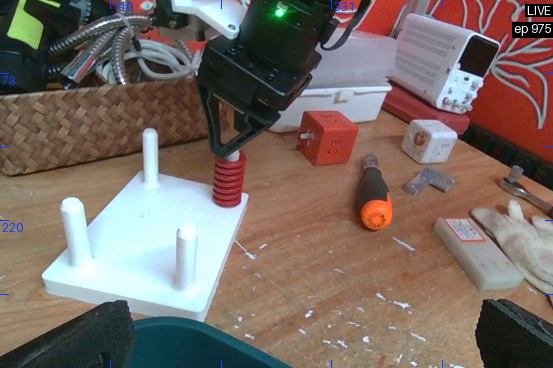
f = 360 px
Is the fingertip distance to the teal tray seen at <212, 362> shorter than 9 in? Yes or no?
yes
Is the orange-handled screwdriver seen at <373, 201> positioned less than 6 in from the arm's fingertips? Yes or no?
no
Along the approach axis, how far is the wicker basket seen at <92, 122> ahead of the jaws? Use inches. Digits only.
11.6
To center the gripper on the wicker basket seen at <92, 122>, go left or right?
left
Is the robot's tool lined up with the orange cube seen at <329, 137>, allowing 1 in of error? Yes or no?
no
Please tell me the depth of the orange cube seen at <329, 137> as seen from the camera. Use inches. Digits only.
19.1
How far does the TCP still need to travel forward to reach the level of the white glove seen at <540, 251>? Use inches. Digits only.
11.2
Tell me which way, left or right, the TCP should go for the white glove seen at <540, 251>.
right
